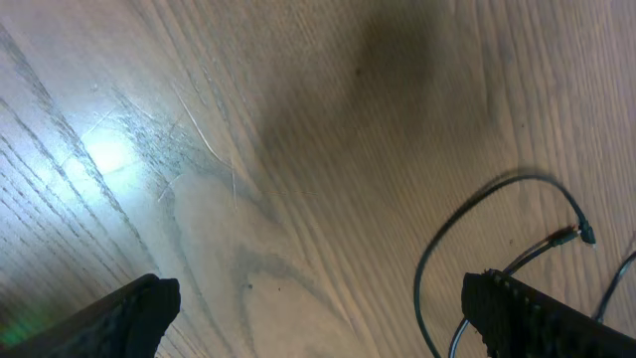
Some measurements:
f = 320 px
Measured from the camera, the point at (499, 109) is twenty-five centimetres away.
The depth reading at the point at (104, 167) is nineteen centimetres.
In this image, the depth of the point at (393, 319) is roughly twenty-seven centimetres.
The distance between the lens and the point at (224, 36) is nineteen centimetres.
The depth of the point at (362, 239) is twenty-four centimetres.
